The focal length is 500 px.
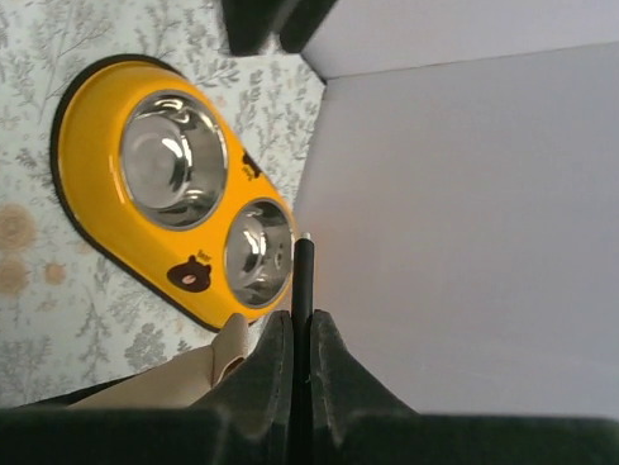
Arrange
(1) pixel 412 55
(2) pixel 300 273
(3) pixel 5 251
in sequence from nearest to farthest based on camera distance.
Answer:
(2) pixel 300 273 → (3) pixel 5 251 → (1) pixel 412 55

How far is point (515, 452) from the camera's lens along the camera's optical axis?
0.032m

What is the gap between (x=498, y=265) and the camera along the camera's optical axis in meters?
0.586

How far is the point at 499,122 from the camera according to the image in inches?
25.28

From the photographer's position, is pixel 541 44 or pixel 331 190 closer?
pixel 541 44

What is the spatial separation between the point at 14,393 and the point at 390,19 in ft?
1.963

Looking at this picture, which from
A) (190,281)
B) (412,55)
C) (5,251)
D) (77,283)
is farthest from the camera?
(412,55)

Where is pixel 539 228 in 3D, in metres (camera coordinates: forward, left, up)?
(0.576, -0.268, 0.004)

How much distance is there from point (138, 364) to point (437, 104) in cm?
51.1

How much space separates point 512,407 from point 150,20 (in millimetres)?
561

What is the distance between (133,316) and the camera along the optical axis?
1.705 feet

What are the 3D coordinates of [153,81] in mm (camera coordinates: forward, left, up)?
(480, 148, 143)

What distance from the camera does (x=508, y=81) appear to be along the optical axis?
65.4 cm

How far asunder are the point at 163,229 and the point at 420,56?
1.456 ft

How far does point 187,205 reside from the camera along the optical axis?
54.0 centimetres

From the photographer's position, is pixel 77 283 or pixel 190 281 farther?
pixel 190 281

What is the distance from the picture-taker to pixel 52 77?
43.7 cm

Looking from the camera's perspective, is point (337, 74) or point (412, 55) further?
point (337, 74)

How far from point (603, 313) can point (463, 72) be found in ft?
1.192

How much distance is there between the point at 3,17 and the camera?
0.402m

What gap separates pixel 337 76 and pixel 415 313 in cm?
40.6

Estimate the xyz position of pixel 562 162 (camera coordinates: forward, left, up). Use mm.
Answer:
(586, -298, 82)

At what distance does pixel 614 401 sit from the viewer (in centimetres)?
48.9
